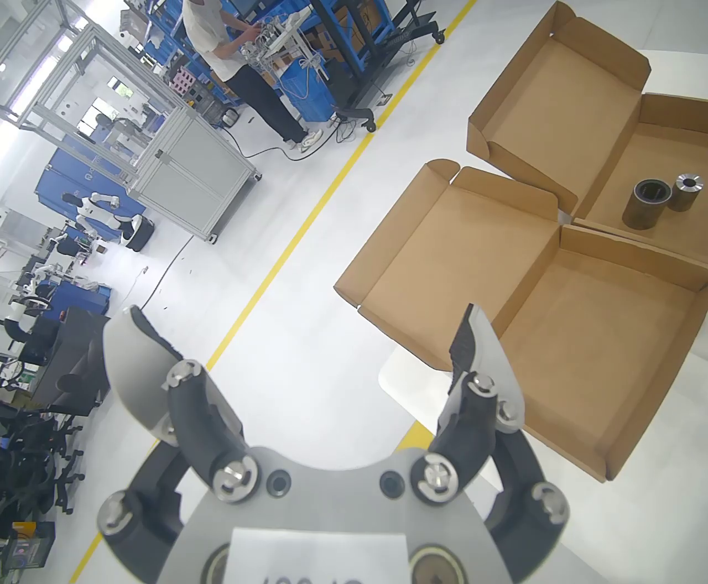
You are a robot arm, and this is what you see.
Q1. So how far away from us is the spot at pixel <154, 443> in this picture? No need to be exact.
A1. Approximately 176 centimeters

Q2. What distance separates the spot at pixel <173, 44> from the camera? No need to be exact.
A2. Approximately 292 centimeters

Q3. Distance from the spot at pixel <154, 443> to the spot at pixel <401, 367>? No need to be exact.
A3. Approximately 205 centimeters

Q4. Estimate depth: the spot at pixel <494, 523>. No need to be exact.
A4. Approximately 6 centimeters

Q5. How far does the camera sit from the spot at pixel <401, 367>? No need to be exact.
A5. Approximately 52 centimeters

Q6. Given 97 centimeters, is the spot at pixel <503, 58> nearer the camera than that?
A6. No

